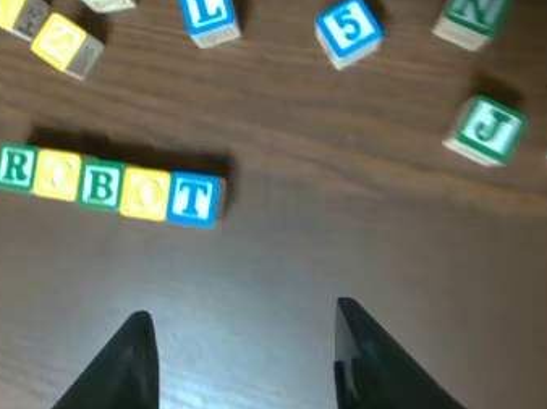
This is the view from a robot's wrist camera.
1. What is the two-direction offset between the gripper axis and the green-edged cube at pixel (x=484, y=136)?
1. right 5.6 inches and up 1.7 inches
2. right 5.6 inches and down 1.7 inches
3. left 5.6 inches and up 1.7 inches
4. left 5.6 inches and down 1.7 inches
2. right 5.6 inches and down 1.7 inches
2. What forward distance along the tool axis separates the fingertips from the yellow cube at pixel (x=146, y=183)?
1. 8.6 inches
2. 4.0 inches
1. 8.6 inches
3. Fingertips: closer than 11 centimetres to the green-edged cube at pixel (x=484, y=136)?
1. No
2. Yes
1. No
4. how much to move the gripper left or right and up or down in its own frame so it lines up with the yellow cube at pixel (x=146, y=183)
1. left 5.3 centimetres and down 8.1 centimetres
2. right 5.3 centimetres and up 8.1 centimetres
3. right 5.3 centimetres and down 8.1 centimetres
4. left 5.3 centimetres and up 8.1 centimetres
1. left 5.3 centimetres and down 8.1 centimetres
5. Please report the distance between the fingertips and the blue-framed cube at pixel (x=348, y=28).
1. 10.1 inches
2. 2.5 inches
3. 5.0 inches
1. 10.1 inches
